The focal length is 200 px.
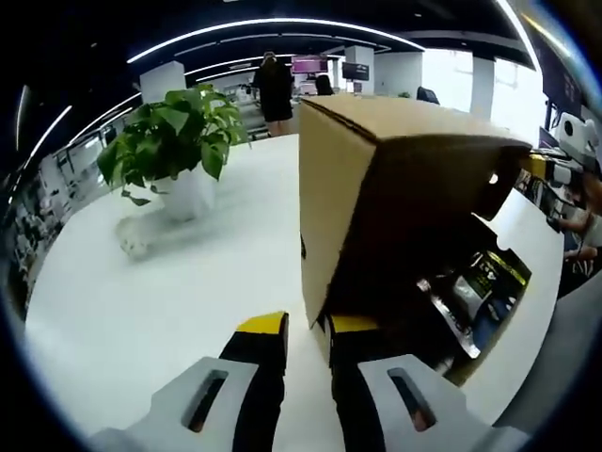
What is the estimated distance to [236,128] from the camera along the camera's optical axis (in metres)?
0.417

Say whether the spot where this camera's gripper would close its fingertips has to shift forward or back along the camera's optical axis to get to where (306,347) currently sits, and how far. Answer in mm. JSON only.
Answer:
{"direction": "forward", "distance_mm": 84}

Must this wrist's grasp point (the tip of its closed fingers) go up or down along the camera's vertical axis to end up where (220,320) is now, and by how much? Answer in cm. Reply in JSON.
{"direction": "down", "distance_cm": 8.4}

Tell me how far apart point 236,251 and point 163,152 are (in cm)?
23.1

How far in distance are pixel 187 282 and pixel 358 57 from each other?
7218 millimetres

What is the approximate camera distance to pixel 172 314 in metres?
0.235

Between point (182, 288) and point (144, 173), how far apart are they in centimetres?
21.9

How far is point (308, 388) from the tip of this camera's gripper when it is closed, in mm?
140

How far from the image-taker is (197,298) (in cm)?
26.2

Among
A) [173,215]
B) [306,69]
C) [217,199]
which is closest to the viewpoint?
[173,215]

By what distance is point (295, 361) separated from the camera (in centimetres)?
19.5

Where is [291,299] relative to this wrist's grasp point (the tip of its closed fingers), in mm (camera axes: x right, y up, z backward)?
(-21, -55, -138)

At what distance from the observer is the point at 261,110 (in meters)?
2.584

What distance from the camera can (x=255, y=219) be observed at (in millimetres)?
408

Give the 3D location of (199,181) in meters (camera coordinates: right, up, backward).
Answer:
(-0.238, 0.095, -0.385)

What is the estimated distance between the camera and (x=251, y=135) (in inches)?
110.09

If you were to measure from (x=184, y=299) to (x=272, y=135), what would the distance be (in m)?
2.793

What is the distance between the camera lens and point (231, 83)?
184.36 inches

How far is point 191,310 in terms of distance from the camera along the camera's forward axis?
244mm

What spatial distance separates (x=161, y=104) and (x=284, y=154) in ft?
1.663

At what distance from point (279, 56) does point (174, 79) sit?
3.099 meters

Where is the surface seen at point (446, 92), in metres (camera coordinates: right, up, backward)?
(3.577, 3.397, -3.341)

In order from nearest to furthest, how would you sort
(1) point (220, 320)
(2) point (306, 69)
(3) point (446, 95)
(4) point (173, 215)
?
1. (1) point (220, 320)
2. (4) point (173, 215)
3. (2) point (306, 69)
4. (3) point (446, 95)

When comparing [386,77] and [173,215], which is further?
[386,77]

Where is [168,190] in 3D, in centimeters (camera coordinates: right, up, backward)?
(-29.3, 7.1, -34.1)

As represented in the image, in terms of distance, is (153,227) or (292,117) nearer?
(153,227)

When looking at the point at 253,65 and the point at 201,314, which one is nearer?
the point at 201,314
